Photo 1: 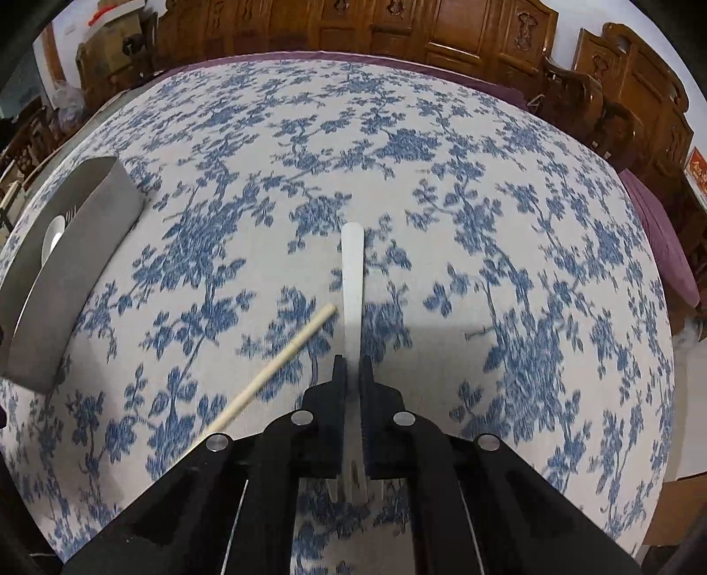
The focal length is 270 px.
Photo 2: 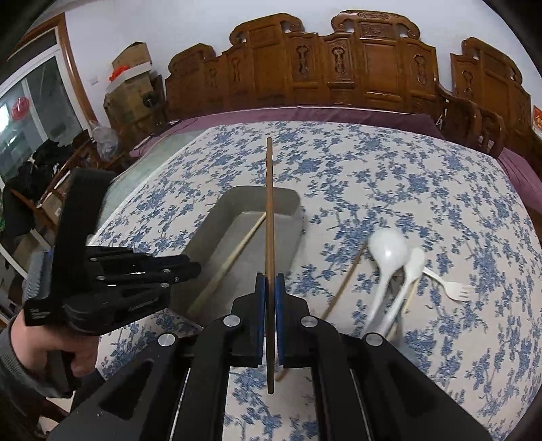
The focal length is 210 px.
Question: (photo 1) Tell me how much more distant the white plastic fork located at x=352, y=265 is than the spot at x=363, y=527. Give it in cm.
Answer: 5.8 centimetres

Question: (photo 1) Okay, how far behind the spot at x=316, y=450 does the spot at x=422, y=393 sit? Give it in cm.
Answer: 5.7 centimetres

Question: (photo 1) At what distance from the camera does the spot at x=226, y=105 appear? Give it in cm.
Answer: 27.1 centimetres

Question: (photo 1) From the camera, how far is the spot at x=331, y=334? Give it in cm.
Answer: 13.9 centimetres

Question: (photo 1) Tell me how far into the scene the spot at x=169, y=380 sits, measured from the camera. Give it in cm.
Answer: 12.2 centimetres

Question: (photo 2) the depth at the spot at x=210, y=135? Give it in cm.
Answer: 68.3 centimetres

